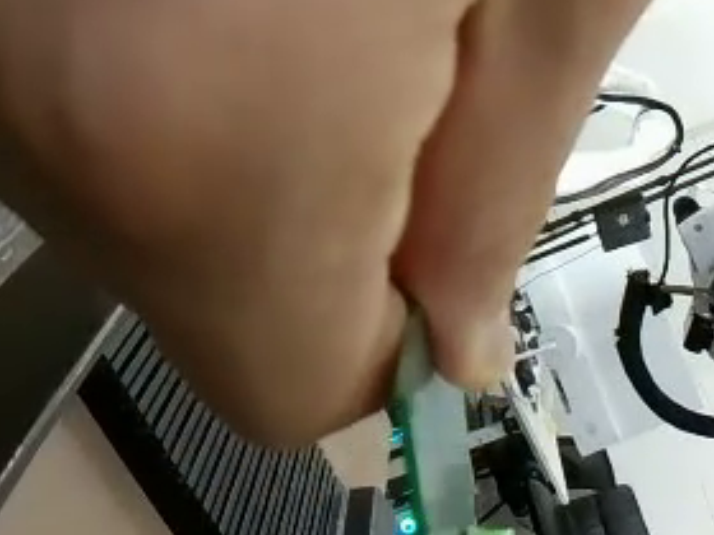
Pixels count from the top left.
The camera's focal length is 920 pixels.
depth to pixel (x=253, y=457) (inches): 20.8
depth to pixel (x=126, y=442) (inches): 17.1
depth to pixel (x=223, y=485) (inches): 18.9
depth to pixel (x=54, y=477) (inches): 15.0
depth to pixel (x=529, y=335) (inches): 101.5
